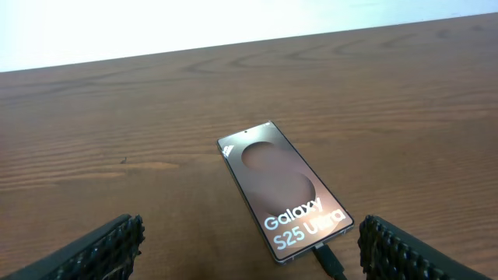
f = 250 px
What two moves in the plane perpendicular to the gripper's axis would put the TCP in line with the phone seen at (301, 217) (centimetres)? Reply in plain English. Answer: Move the gripper 4.6 centimeters right and 9.0 centimeters down.
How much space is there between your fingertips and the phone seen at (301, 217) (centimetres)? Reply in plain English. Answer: Estimated at 14.4 centimeters.
